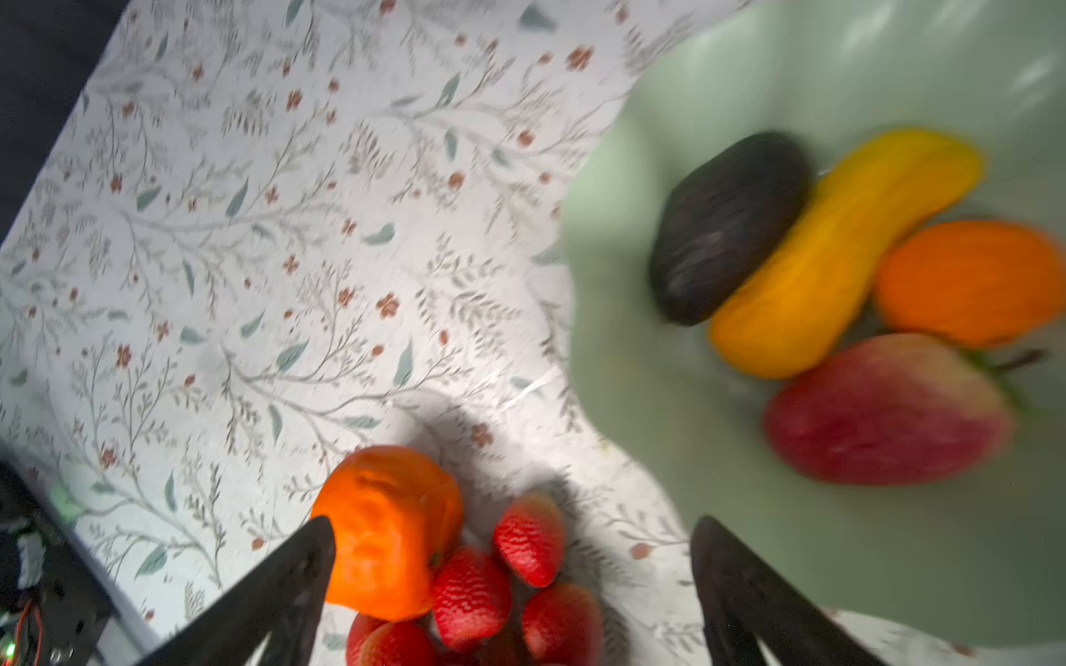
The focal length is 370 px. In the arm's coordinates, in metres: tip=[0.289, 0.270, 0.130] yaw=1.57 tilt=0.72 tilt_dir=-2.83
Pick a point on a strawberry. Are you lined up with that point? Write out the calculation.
Strawberry: pixel (531, 530)
Spot straight below the gripper: (568, 467)
Offset right in the picture ≈ -0.015 m
Offset up in the picture ≈ -0.024 m
Picture right, in the arm's axes = (cos(yaw), sin(yaw)) = (cos(1.57), sin(1.57)) = (0.001, 1.000)
Picture up, in the arm's axes = (-sin(yaw), cos(yaw)) = (-1.000, 0.001)
Move = offset right · picture right + offset up · picture up = -0.015 · (0.001, 1.000) + (-0.024) · (-1.000, 0.001) = (0.024, -0.015) m
New position = tip + move = (0.289, 0.270) + (0.024, -0.015) = (0.313, 0.255) m
Distance to move = √(0.024² + (-0.015)²) = 0.028 m
Lined up (within 0.02 m)? 0.028 ≥ 0.02, so no
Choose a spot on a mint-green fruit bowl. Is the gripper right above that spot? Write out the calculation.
Mint-green fruit bowl: pixel (945, 558)
Spot straight below the gripper: (568, 467)
Offset right in the picture ≈ 0.128 m
Offset up in the picture ≈ -0.016 m
Picture right, in the arm's axes = (cos(yaw), sin(yaw)) = (cos(1.57), sin(1.57)) = (0.001, 1.000)
Picture up, in the arm's axes = (-sin(yaw), cos(yaw)) = (-1.000, 0.001)
Move = offset right · picture right + offset up · picture up = 0.128 · (0.001, 1.000) + (-0.016) · (-1.000, 0.001) = (0.016, 0.128) m
New position = tip + move = (0.289, 0.270) + (0.016, 0.128) = (0.305, 0.398) m
Distance to move = √(0.016² + 0.128²) = 0.129 m
Lined up (within 0.02 m)? 0.129 ≥ 0.02, so no
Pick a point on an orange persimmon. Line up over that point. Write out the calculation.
Orange persimmon: pixel (390, 500)
Spot straight below the gripper: (568, 467)
Offset right in the picture ≈ -0.073 m
Offset up in the picture ≈ -0.007 m
Picture right, in the arm's axes = (cos(yaw), sin(yaw)) = (cos(1.57), sin(1.57)) = (0.001, 1.000)
Picture up, in the arm's axes = (-sin(yaw), cos(yaw)) = (-1.000, 0.001)
Move = offset right · picture right + offset up · picture up = -0.073 · (0.001, 1.000) + (-0.007) · (-1.000, 0.001) = (0.007, -0.073) m
New position = tip + move = (0.289, 0.270) + (0.007, -0.073) = (0.296, 0.197) m
Distance to move = √(0.007² + (-0.073)²) = 0.073 m
Already lined up (within 0.02 m)? 0.073 ≥ 0.02, so no
